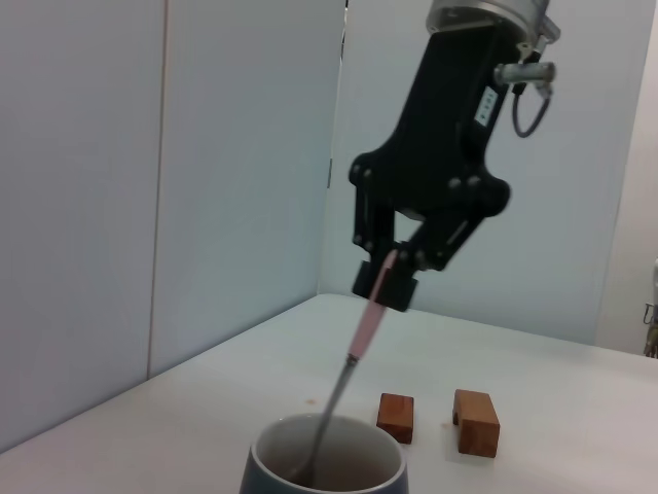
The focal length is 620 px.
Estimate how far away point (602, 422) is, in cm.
58.5
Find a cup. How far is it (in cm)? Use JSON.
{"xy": [360, 458], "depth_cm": 33.9}
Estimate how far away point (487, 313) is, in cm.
89.1
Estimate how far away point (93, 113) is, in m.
0.47
